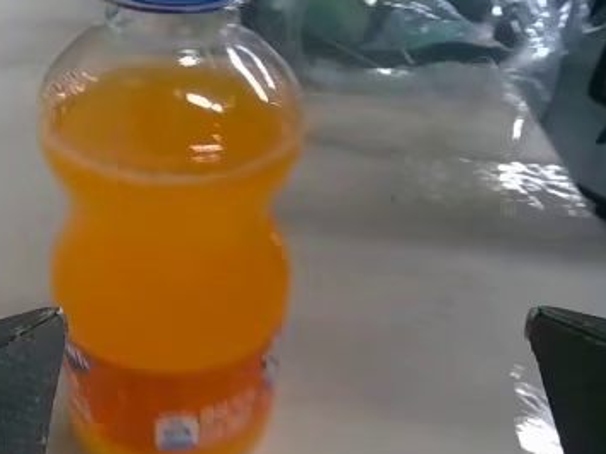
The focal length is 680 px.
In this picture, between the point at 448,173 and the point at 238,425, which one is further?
the point at 448,173

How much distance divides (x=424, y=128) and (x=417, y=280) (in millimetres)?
122

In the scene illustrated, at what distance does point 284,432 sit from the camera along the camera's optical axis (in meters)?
0.205

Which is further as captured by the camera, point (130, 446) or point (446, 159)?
point (446, 159)

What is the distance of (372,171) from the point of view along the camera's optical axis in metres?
0.338

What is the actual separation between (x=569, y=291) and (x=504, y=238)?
0.124 ft

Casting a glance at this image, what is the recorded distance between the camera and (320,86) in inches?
15.54

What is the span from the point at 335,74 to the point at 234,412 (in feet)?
0.907

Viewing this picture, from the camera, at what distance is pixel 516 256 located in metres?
0.299

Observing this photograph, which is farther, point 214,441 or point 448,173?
point 448,173

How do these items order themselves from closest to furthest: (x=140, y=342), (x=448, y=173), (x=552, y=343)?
(x=552, y=343)
(x=140, y=342)
(x=448, y=173)

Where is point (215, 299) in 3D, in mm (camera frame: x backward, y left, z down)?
(-144, 19, 16)

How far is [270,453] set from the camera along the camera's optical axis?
7.85 inches

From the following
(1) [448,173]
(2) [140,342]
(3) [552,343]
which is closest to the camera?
(3) [552,343]

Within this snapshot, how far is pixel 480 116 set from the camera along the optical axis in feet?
1.276

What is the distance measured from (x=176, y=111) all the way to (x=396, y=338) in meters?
0.144

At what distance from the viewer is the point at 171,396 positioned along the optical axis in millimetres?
153

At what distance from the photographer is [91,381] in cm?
15.7

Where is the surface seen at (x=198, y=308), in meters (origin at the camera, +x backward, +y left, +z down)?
(-0.143, 0.022, 0.017)

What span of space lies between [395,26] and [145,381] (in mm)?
295

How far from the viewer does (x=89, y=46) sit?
0.132 meters

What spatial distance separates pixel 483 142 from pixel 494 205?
0.179 feet

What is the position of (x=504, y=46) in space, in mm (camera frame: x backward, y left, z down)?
(-404, -112, -101)
